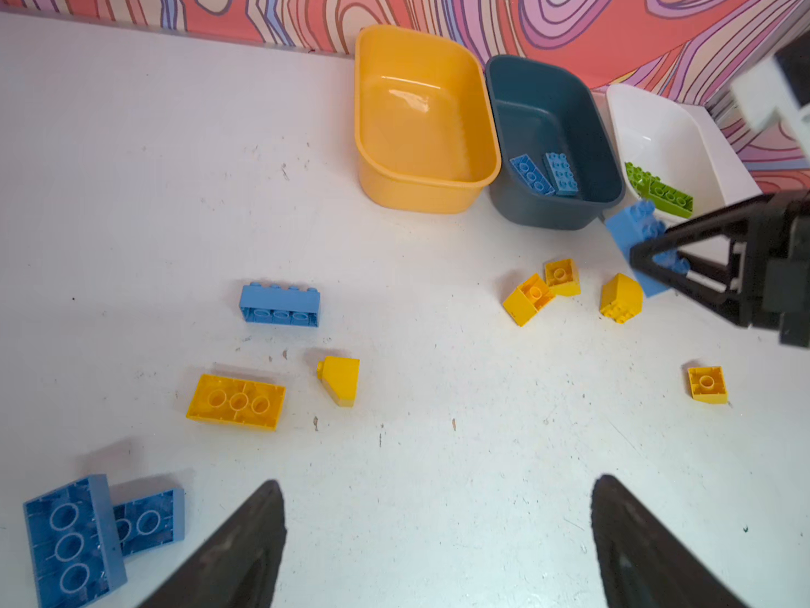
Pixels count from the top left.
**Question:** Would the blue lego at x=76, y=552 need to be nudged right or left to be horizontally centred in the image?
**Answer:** right

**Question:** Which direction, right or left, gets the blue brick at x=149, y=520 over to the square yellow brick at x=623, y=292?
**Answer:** right

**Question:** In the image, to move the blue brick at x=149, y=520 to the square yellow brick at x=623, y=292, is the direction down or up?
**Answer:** up

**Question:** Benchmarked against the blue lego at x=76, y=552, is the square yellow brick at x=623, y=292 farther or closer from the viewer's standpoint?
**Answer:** farther

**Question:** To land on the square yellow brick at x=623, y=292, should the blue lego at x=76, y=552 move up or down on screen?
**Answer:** up

